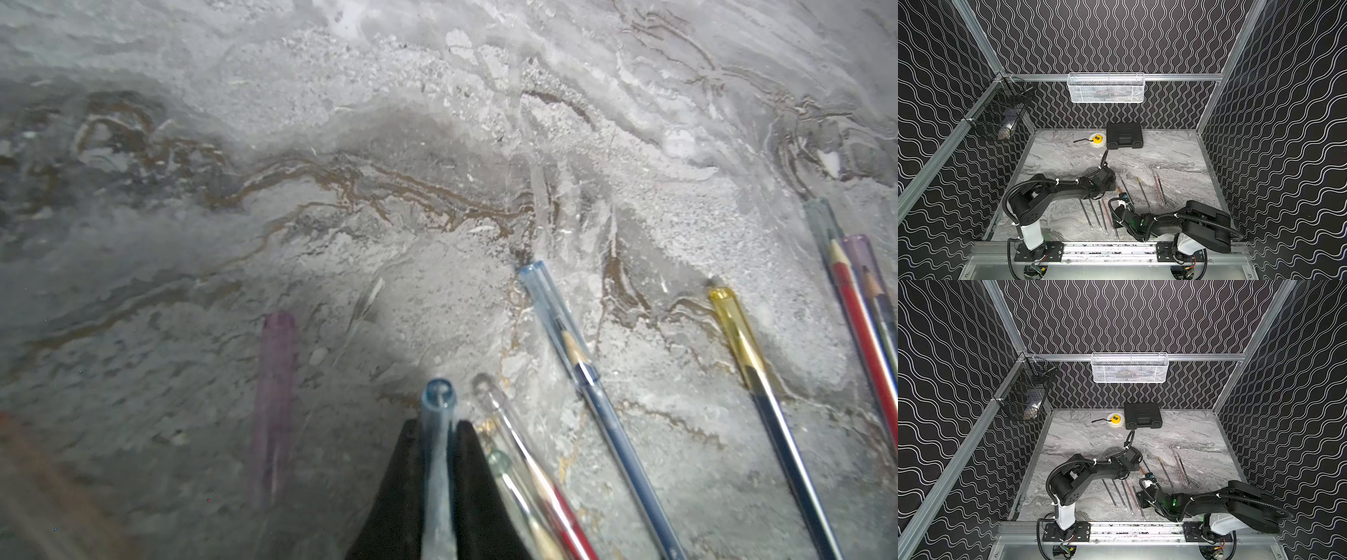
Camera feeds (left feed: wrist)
Question: Test: the loose purple cover at (275,388) width greater than 0.9 in? True or false?
Answer: False.

Question: What's the depth to the loose purple cover at (275,388)?
Answer: About 3.6 in.

